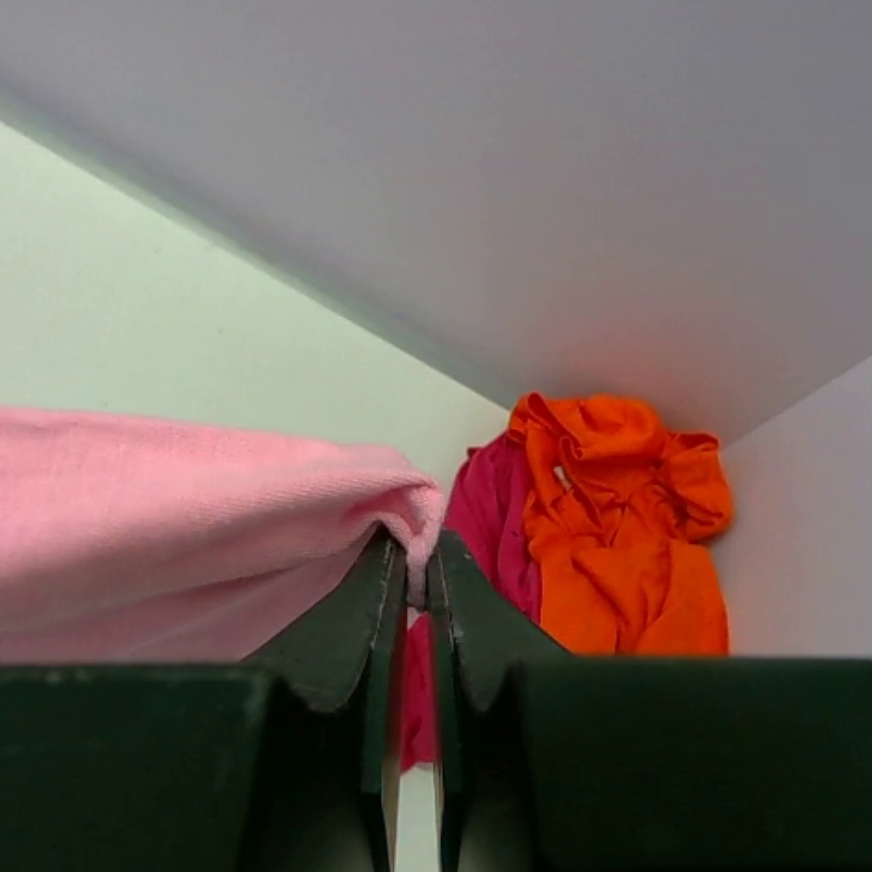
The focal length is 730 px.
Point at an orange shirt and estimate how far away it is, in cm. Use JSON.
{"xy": [626, 498], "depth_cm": 71.6}
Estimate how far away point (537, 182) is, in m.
0.595
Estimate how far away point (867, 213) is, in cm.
53.6
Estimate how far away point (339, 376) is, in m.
0.710
